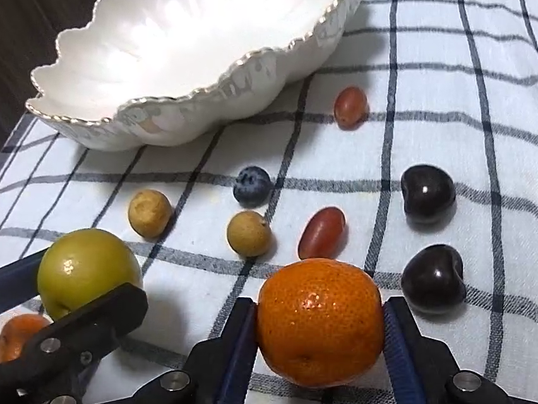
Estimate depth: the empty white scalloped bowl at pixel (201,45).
The depth is 32.6 cm.
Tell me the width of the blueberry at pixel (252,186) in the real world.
2.2 cm or so.
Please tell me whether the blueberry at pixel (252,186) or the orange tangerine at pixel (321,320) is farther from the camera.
The more distant is the blueberry.
